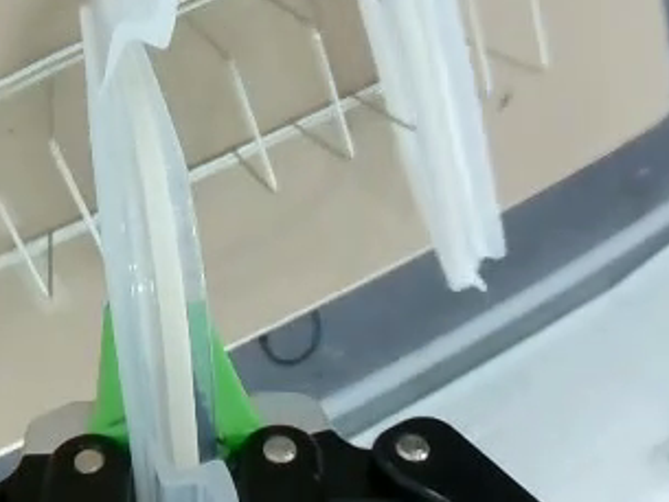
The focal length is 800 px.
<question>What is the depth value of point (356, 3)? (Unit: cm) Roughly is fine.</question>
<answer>43 centimeters</answer>
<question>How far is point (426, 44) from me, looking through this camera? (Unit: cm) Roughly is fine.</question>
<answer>31 centimeters</answer>
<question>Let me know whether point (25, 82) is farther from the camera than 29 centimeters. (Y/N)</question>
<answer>Y</answer>
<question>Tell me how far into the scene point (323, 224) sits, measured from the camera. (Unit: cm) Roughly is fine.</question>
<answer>49 centimeters</answer>
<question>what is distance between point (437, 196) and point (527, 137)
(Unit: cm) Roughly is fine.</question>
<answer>19 centimeters</answer>
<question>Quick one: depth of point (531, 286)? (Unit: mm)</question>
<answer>1907 millimeters</answer>
